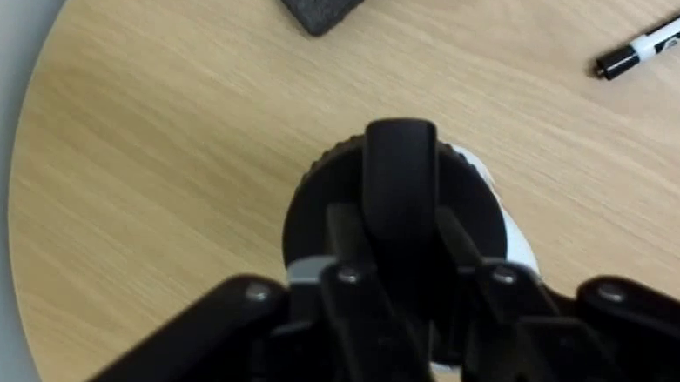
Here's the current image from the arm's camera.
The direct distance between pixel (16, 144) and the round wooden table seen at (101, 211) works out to four inches.
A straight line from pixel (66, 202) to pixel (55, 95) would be four inches long.
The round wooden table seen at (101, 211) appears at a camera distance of twenty-two inches.
